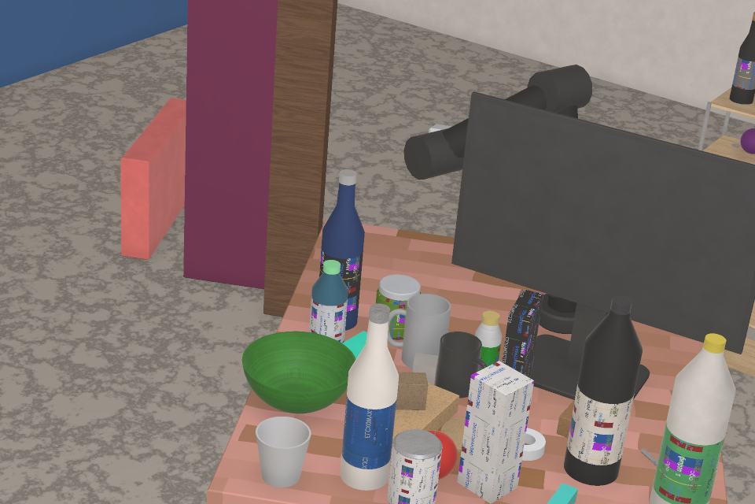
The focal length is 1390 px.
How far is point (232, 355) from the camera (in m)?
3.642
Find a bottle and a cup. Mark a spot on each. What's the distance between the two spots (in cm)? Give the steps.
Bottle: pixel (695, 428), depth ≈ 203.8 cm
Cup: pixel (282, 450), depth ≈ 208.4 cm
Gap across the image ≈ 60.8 cm
Depth gap = 208.4 - 203.8 = 4.6 cm
Straight-line distance = √(gap across the image² + depth gap²) = √(60.8² + 4.6²) = 61.0 cm
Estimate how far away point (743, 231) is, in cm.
223.0
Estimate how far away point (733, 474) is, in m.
3.350
